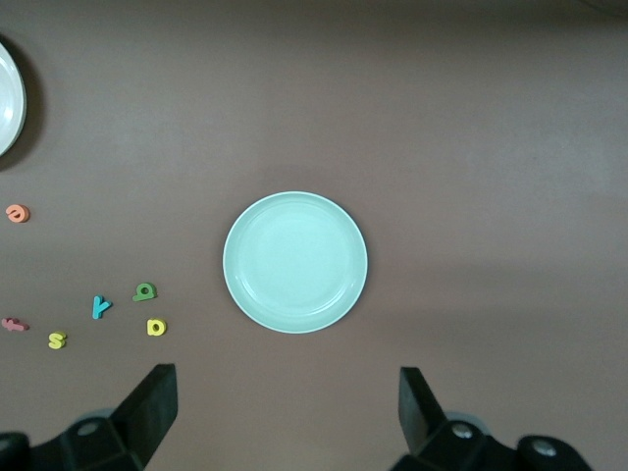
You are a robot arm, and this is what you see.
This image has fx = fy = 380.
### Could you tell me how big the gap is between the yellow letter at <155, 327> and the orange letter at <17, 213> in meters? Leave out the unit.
0.226

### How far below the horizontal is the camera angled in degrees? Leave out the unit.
83

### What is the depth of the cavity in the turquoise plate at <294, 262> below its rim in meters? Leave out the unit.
0.016

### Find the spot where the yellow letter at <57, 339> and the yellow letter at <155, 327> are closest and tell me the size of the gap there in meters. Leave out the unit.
0.125

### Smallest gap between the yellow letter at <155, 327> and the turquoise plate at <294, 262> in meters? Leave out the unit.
0.116

